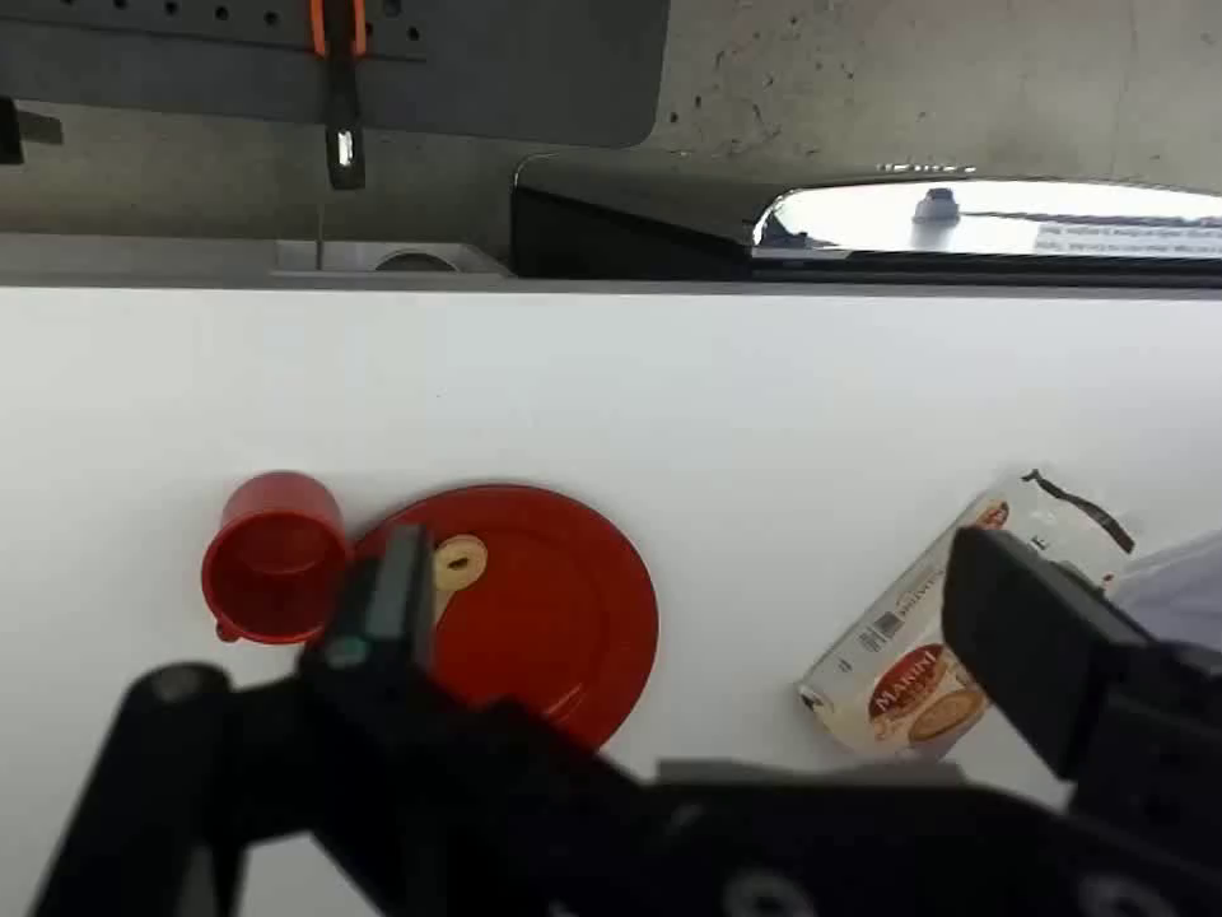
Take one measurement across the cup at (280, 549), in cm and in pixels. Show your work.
True size ~ 10.8 cm
Edges: (249, 638), (306, 475)
Apparent size = sqrt((306 - 249)**2 + (638 - 475)**2) = 173 px
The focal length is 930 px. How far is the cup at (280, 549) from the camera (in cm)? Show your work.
Distance from the camera = focal length * true size / apparent size = 930 * 10.8 / 173 = 58.1 cm
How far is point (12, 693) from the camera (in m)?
0.64
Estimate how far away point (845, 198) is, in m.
0.66
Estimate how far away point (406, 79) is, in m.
0.56
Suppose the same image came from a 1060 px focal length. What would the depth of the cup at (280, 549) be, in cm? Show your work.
Distance from the camera = focal length * true size / apparent size = 1060 * 10.8 / 173 = 66.2 cm
